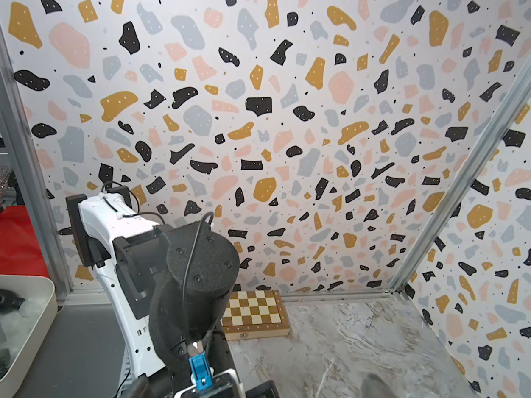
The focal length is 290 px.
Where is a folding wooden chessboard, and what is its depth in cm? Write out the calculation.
Pixel: (255, 317)
Edges: (253, 291), (256, 337)
Apparent size = √((256 − 253)² + (337 − 291)²) = 46 px
Actual size ≈ 12.0 cm
Distance = focal length × actual size ÷ apparent size = 290 × 12.0 ÷ 46 = 75.7 cm
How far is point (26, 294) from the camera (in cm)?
65.0
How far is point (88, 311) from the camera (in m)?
0.688
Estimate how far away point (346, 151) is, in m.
0.684
